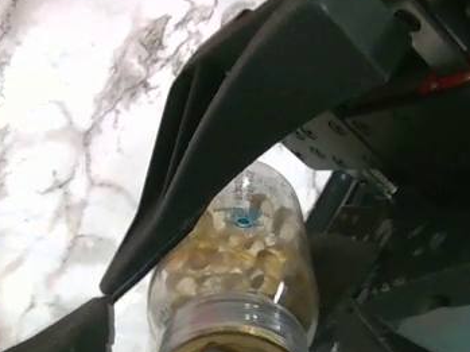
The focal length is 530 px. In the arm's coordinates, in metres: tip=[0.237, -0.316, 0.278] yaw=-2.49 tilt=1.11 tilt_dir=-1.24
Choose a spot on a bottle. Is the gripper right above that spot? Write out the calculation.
Bottle: at (232, 291)
Going straight down, the gripper lands at: (223, 311)
Gap right in the picture ~ -0.008 m
Gap up in the picture ~ 0.005 m
Picture right, in the arm's axes = (cos(yaw), sin(yaw)) = (cos(-2.49), sin(-2.49)) = (-0.795, -0.606)
Picture up, in the arm's axes = (-sin(yaw), cos(yaw)) = (0.606, -0.795)
Move = gap right * picture right + gap up * picture up = -0.008 * (-0.795, -0.606) + 0.005 * (0.606, -0.795) = (0.009, 0.001) m
New position = tip + move = (0.237, -0.316) + (0.009, 0.001) = (0.246, -0.315) m
Distance to move = sqrt(0.009**2 + 0.001**2) = 0.009 m
Lined up (within 0.02 m)? 0.009 < 0.02, so yes
